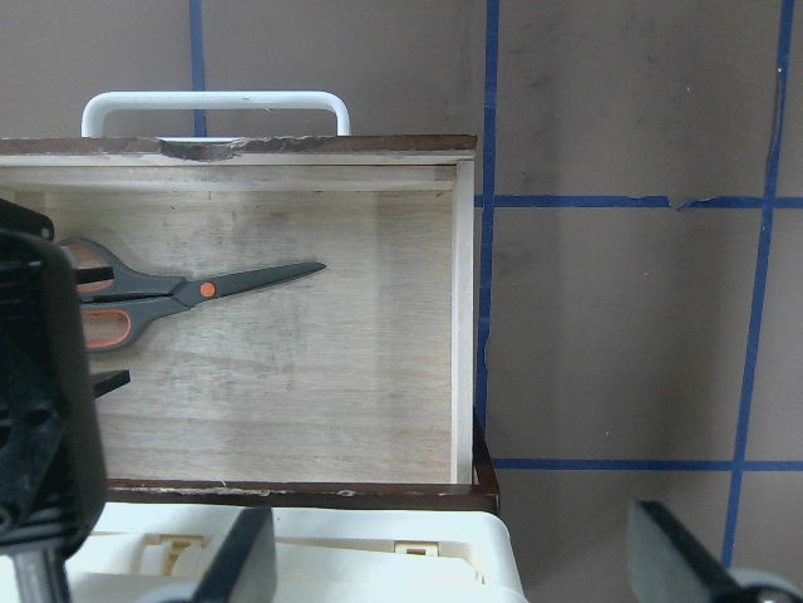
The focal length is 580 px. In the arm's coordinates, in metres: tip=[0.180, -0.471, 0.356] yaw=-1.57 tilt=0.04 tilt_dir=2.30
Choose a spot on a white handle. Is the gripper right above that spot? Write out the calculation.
White handle: at (104, 103)
Where the gripper would land: (432, 345)
Offset right in the picture: about -0.204 m
Offset up in the picture: about 0.160 m
Picture right, in the arm's axes = (cos(yaw), sin(yaw)) = (cos(-1.57), sin(-1.57)) = (0.001, -1.000)
Picture up, in the arm's axes = (-sin(yaw), cos(yaw)) = (1.000, 0.001)
Move = offset right * picture right + offset up * picture up = -0.204 * (0.001, -1.000) + 0.160 * (1.000, 0.001) = (0.160, 0.204) m
New position = tip + move = (0.180, -0.471) + (0.160, 0.204) = (0.340, -0.267) m
Distance to move = sqrt(0.160^2 + 0.204^2) = 0.259 m
Lined up (within 0.02 m)? 0.259 >= 0.02, so no
